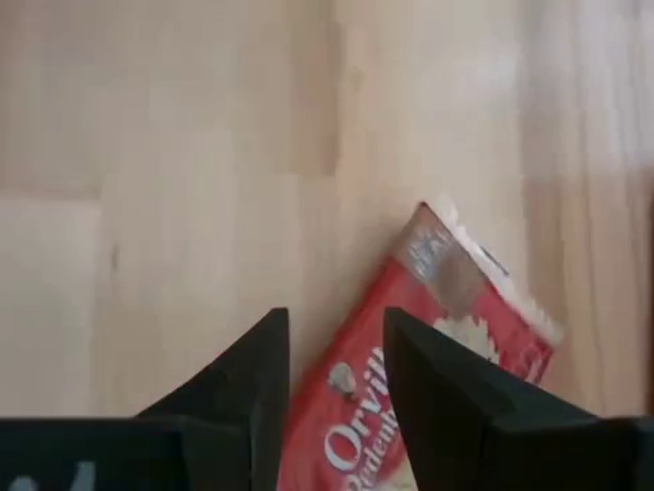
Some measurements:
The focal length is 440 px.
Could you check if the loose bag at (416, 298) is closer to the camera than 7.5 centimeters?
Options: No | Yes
No
